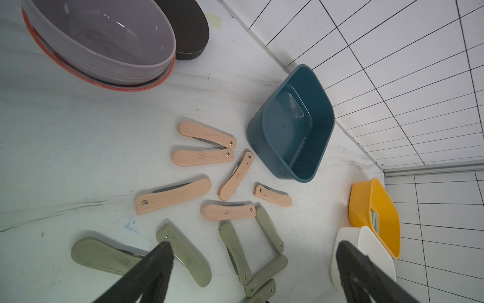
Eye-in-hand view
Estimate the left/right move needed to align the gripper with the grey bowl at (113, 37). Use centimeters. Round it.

left 16 centimeters

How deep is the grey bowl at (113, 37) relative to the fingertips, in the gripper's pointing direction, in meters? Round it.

0.17 meters

